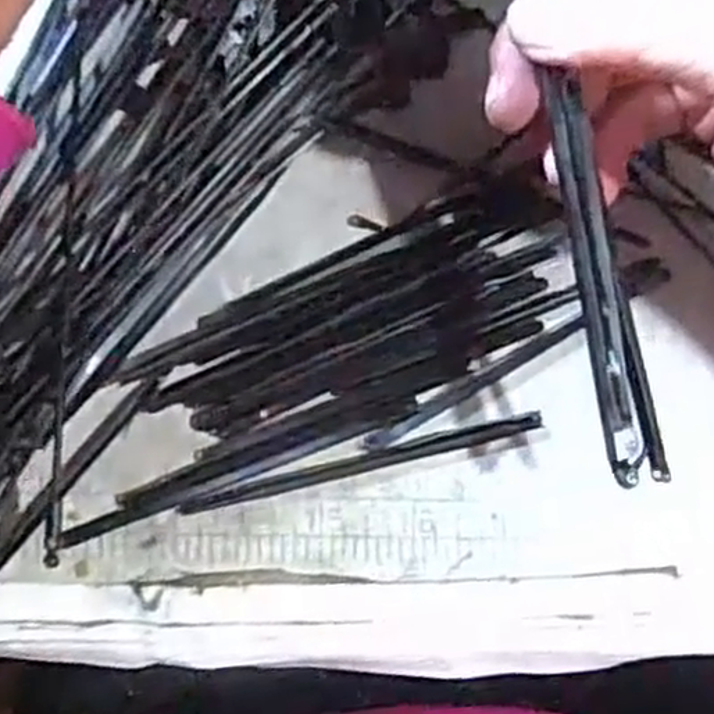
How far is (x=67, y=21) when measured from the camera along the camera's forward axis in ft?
0.909

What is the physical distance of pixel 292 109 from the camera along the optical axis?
0.933 ft

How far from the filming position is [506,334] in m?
0.283

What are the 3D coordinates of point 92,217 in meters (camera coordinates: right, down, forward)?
(-0.070, -0.037, 0.272)

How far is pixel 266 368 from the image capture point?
0.275 meters

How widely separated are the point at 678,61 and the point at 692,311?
96mm

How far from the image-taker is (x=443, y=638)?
0.883 feet

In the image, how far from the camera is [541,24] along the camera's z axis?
0.233m

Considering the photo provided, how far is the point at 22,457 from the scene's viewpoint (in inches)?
10.40

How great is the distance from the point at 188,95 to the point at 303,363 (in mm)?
79

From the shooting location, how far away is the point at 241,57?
283mm

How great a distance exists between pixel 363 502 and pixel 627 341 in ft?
0.270

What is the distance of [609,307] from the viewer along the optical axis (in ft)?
0.788

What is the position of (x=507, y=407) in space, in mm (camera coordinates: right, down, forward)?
(42, 14, 280)

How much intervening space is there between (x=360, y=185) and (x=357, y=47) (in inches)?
1.49

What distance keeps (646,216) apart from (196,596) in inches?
6.48

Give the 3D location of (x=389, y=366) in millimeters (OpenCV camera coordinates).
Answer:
(9, 3, 279)
